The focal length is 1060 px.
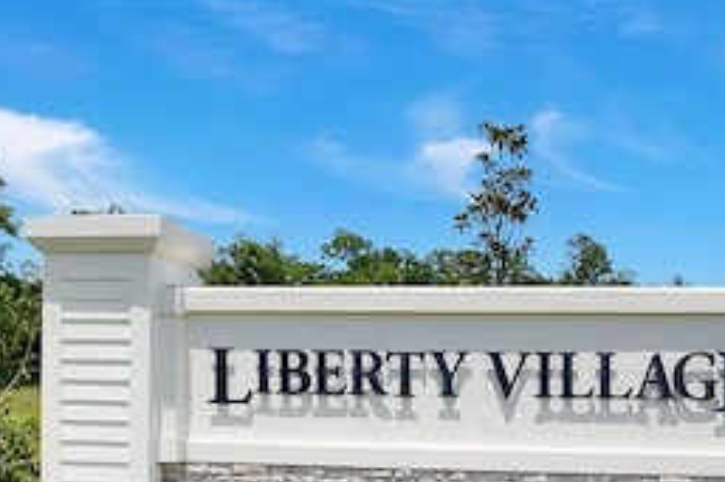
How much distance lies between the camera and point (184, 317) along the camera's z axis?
8323 millimetres

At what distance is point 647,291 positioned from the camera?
7472mm

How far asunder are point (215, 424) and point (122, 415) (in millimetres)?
696

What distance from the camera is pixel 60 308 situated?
8.30 m

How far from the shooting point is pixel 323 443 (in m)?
7.90

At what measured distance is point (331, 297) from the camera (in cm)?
803

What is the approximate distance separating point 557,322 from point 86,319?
357 cm

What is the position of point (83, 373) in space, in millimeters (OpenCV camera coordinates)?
(-2126, 1030, 8194)

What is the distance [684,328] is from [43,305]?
15.9 feet

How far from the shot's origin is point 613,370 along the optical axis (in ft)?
24.7

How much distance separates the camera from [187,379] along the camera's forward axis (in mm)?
8258

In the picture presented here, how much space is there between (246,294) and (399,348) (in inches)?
49.4

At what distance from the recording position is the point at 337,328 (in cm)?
805

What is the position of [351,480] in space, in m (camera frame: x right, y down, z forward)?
(-0.08, 1.80, 7.81)

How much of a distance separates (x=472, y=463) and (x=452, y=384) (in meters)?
0.61

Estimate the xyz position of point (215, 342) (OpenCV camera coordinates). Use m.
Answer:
(-1.13, 0.80, 8.25)

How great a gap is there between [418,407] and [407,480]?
0.55 m

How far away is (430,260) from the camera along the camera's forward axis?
122 feet
